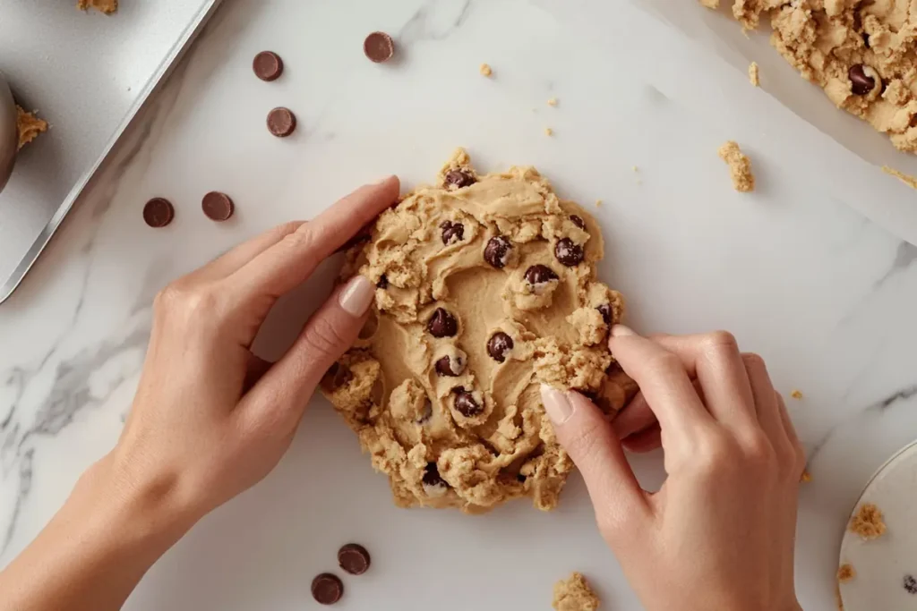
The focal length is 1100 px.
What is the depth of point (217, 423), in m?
0.428
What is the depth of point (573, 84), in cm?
48.5
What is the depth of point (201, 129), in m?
0.485
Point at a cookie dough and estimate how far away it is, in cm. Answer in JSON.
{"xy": [476, 339], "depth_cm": 46.5}
